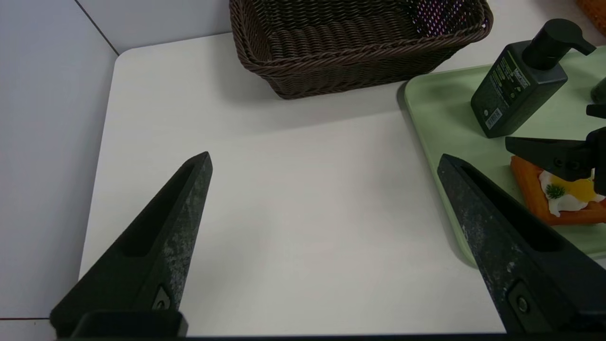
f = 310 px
sensor-to-slim black bottle near [527, 76] distance	12.0 in
depth at the tray near [438, 93]	16.6 in
the slim black bottle near [527, 76] width across	2.7 in
the dark basket observed depth	18.4 in
